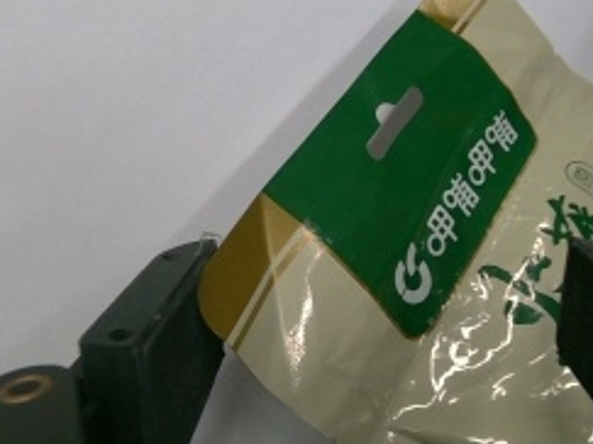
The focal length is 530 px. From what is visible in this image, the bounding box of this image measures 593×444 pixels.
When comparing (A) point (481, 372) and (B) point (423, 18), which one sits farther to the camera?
(B) point (423, 18)

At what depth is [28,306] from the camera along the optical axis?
0.412 ft

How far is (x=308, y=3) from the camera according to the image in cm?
16.8

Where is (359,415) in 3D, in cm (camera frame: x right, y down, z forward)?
(1.3, 3.8, 10.3)

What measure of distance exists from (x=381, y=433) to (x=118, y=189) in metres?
0.088

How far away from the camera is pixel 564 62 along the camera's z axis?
0.507ft

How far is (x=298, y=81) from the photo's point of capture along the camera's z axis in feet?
0.507

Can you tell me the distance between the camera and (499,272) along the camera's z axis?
122 millimetres

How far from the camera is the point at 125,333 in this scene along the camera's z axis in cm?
6.9

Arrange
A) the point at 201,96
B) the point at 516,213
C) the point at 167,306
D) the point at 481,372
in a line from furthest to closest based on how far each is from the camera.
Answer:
1. the point at 201,96
2. the point at 516,213
3. the point at 481,372
4. the point at 167,306

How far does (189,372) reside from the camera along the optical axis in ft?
0.263

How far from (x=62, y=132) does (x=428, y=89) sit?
0.317 ft

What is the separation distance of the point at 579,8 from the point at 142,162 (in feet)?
0.476

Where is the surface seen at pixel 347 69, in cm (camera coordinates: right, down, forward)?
(1.5, -4.5, 15.7)

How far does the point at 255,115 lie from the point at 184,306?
0.269 ft

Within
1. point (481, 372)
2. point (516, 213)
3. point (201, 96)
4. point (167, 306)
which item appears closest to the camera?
point (167, 306)

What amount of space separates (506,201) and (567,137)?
0.030 meters

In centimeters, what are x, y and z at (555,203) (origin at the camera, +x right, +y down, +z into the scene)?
(6.6, -0.5, 13.1)

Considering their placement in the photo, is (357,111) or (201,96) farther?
(201,96)

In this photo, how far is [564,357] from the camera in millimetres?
107

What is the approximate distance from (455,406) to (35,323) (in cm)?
9.5

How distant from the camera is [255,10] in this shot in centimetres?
16.7

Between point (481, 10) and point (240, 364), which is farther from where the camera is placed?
point (481, 10)
